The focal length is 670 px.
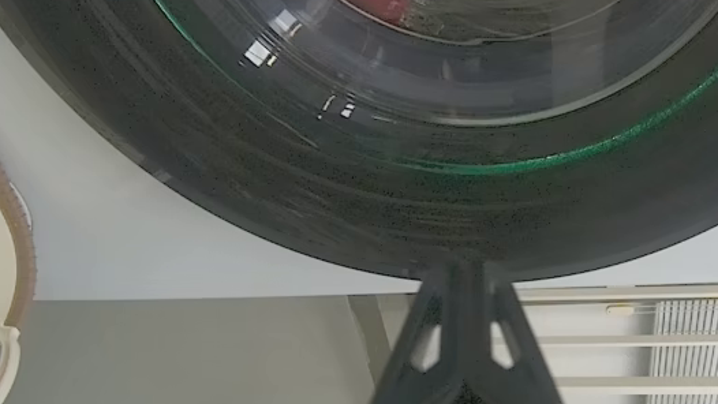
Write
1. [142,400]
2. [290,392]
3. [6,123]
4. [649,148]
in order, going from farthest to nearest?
[290,392] > [142,400] > [6,123] > [649,148]

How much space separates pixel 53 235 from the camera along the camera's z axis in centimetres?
51.4

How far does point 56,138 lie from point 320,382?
1094mm

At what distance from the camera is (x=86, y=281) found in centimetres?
54.0

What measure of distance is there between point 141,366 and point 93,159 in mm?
464

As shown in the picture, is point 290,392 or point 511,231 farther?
point 290,392

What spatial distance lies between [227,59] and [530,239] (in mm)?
198

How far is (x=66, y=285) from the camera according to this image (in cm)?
55.1

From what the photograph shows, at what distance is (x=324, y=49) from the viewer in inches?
15.58

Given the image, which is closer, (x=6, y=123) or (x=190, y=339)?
(x=6, y=123)

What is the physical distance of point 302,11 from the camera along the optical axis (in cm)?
39.7

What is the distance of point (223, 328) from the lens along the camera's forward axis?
1.06 meters

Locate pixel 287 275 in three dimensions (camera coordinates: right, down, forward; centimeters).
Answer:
(-5.1, 5.5, 50.5)

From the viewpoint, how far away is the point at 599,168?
0.37m

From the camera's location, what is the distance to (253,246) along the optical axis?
1.605 feet

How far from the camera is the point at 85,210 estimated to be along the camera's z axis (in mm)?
492

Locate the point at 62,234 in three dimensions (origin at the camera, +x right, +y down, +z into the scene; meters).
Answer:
(-0.209, 0.024, 0.511)

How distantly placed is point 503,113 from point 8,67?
29.6cm

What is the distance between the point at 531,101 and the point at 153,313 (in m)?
0.65

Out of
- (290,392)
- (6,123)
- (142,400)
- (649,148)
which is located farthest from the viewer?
(290,392)

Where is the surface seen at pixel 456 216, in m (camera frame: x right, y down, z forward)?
(0.059, 0.009, 0.393)

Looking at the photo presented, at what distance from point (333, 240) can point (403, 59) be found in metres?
0.12
